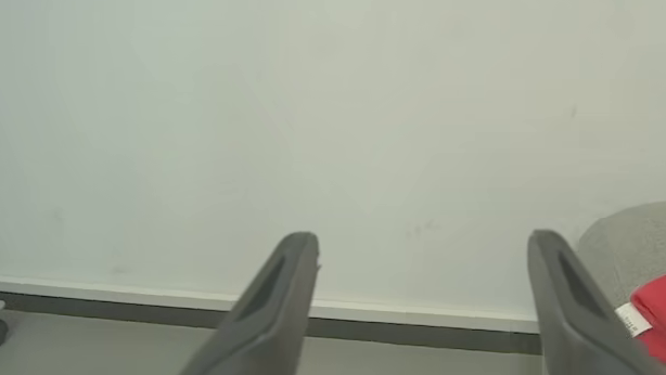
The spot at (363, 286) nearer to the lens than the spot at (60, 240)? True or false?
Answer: True
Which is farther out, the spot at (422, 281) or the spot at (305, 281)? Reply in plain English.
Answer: Between the spot at (422, 281) and the spot at (305, 281), the greater distance from the camera belongs to the spot at (422, 281).
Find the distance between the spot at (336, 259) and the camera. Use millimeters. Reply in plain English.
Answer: The spot at (336, 259) lies at roughly 779 millimeters from the camera.
